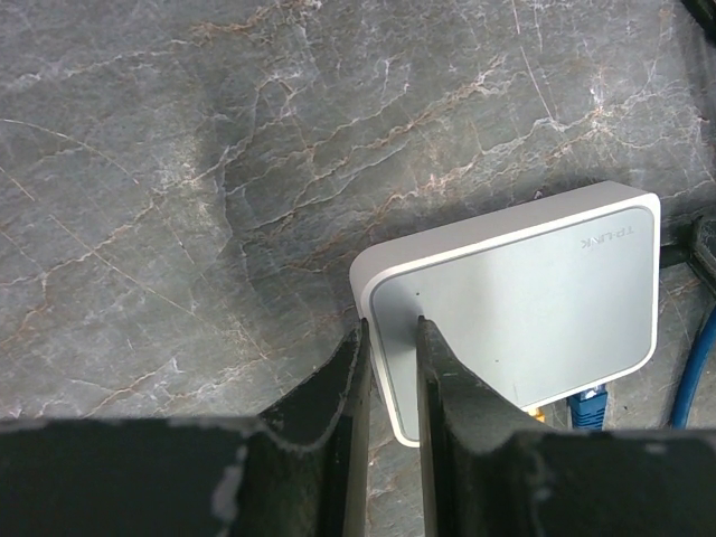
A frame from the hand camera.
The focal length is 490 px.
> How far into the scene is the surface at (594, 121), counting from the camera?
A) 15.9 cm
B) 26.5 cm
A
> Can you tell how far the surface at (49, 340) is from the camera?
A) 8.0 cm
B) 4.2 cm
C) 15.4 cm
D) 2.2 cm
C
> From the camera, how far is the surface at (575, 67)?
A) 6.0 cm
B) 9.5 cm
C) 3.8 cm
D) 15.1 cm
D
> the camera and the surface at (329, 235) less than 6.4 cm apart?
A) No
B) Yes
A
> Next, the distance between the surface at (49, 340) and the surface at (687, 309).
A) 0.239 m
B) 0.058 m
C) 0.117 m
A
